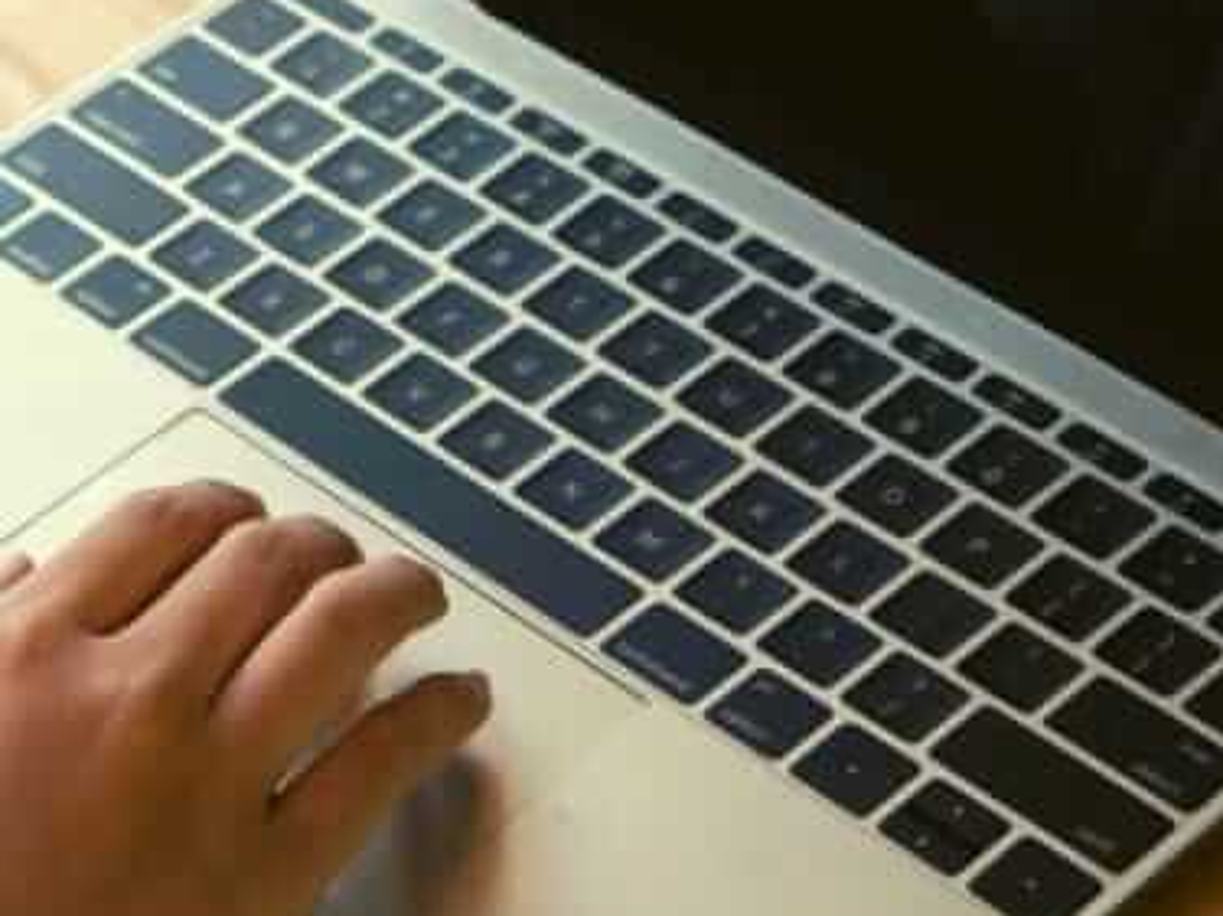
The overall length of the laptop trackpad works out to 0.099 metres.
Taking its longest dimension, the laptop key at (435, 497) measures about 0.086 metres.
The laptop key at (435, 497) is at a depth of 1.071 metres.
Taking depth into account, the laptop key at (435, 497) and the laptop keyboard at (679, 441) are 0.049 metres apart.
